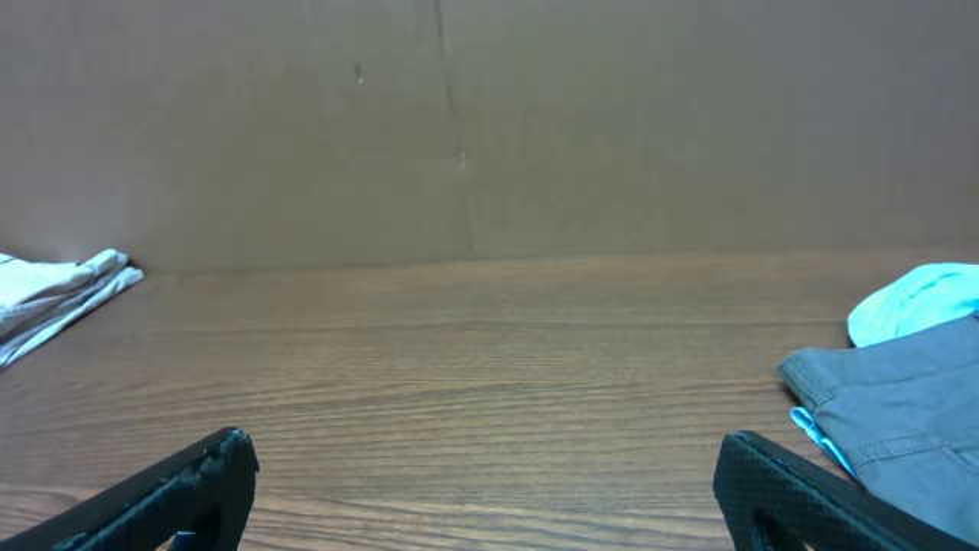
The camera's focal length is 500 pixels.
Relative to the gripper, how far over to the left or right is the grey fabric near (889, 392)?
264 mm right, more or less.
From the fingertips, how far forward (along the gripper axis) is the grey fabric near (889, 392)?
Still 191 mm.
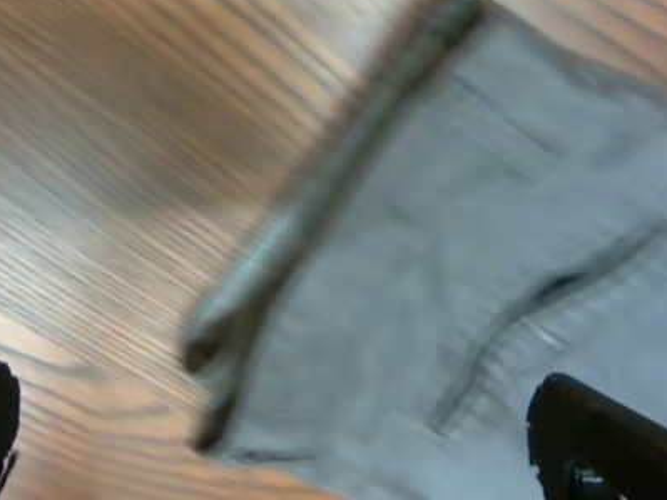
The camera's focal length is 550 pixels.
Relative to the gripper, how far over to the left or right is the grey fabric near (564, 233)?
123 mm right, more or less.
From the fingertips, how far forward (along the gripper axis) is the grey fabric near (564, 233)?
Still 130 mm.
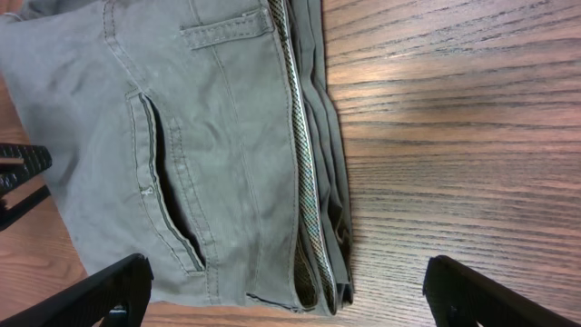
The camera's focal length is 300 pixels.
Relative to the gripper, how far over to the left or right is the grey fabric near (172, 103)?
73 mm left, more or less.
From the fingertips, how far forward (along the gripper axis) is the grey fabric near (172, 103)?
Still 112 mm.
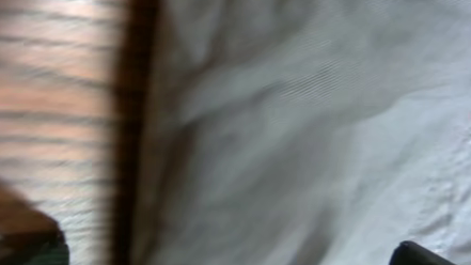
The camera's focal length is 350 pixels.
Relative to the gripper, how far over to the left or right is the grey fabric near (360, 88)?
53 mm right, more or less.
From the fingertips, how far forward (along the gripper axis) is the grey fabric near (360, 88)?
Still 60 mm.
